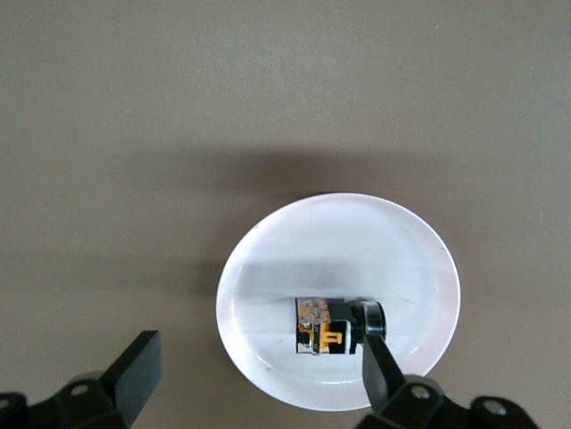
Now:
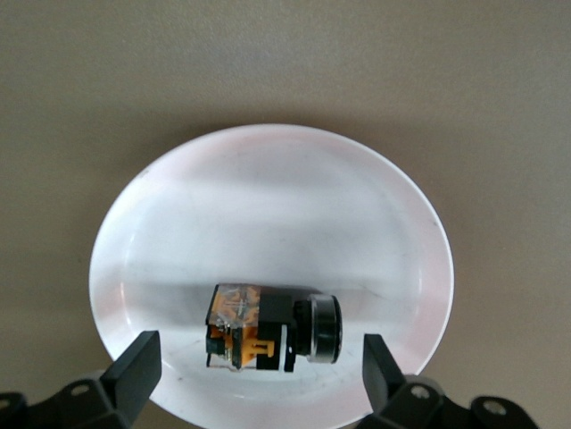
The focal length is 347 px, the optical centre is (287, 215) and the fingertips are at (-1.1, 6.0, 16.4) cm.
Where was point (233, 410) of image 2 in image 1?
[308, 391]
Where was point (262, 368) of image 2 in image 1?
[333, 352]
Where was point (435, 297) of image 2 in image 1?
[448, 300]
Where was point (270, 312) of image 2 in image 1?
[336, 314]
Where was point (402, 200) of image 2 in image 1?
[420, 234]
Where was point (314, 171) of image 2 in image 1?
[359, 218]
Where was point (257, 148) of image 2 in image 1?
[320, 207]
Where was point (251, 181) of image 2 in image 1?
[317, 228]
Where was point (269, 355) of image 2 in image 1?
[338, 342]
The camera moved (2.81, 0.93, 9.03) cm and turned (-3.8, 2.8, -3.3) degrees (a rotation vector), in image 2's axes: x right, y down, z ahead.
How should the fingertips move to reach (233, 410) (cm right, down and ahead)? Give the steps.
In image 1: (308, 391)
Lens distortion: small
Without the rotation = (308, 391) rotated by (3.8, -2.8, 3.3) degrees = (281, 363)
Shift in x = 281 − 233 = 48 px
Pixels from centre = 281 − 287 = -6 px
Depth = (focal length × move right − pixels from centre × move ahead) ÷ shift = (347 × 2.81 − (-6) × 9.03) ÷ 48 = (975.07 − (-54.18)) ÷ 48 = 1029.25 ÷ 48 = 21.4 cm
Right of the camera = (x − centre x) × depth ÷ focal length = (233 − 287) × 21.4 ÷ 347 = -3.3 cm
Down from the camera = (y − centre y) × depth ÷ focal length = (410 − 215) × 21.4 ÷ 347 = 12.0 cm
From the fingertips = (right, down, depth) − fingertips = (-3.3, 12.0, 21.4) − (-1.1, 6.0, 16.4) = (-2.2, 6.0, 5.0) cm
Is that point where the fingertips would close? no
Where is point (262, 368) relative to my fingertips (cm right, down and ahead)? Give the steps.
In image 1: (333, 352)
Lens distortion: small
Without the rotation = (333, 352) rotated by (3.8, -2.8, 3.3) degrees = (308, 327)
Shift in x = 308 − 262 = 46 px
Pixels from centre = 308 − 287 = 21 px
Depth = (focal length × move right − pixels from centre × move ahead) ÷ shift = (347 × 2.81 − 21 × 9.03) ÷ 46 = (975.07 − 189.63) ÷ 46 = 785.44 ÷ 46 = 17.1 cm
Right of the camera = (x − centre x) × depth ÷ focal length = (262 − 287) × 17.1 ÷ 347 = -1.2 cm
Down from the camera = (y − centre y) × depth ÷ focal length = (368 − 215) × 17.1 ÷ 347 = 7.5 cm
From the fingertips = (right, down, depth) − fingertips = (-1.2, 7.5, 17.1) − (-1.1, 6.0, 16.4) = (-0.1, 1.5, 0.7) cm
Is that point where the fingertips would close? maybe
